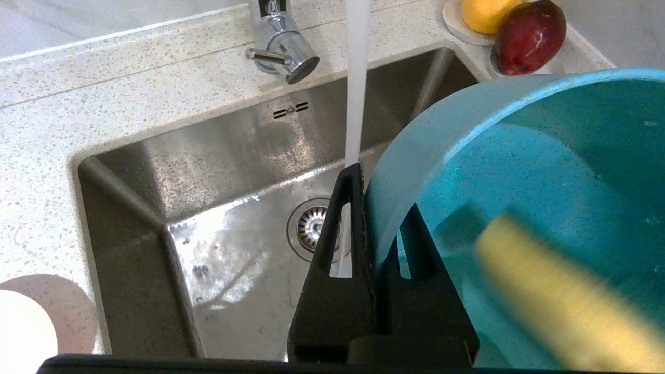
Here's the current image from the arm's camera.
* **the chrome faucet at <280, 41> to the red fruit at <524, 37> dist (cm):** 32
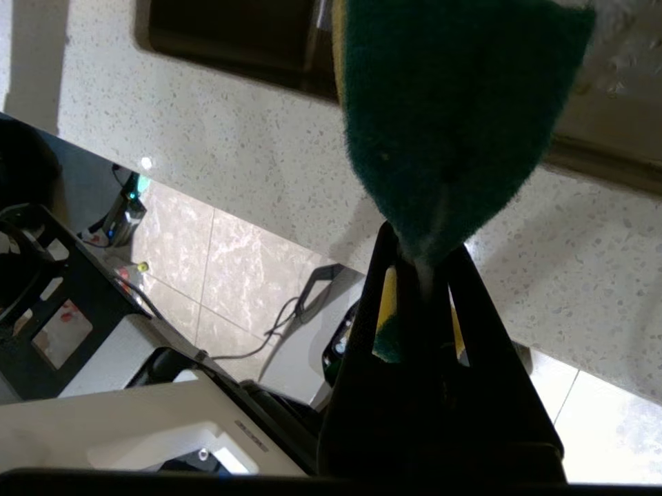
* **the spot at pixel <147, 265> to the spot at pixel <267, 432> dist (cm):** 144
